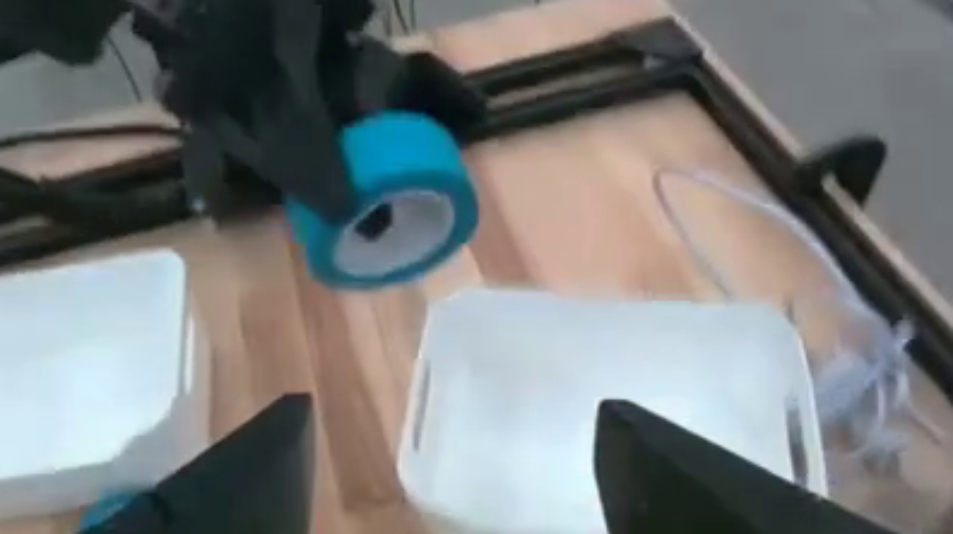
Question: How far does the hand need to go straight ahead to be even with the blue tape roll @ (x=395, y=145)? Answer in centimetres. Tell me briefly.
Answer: To be level with the blue tape roll @ (x=395, y=145), the gripper must still advance 14.5 centimetres.

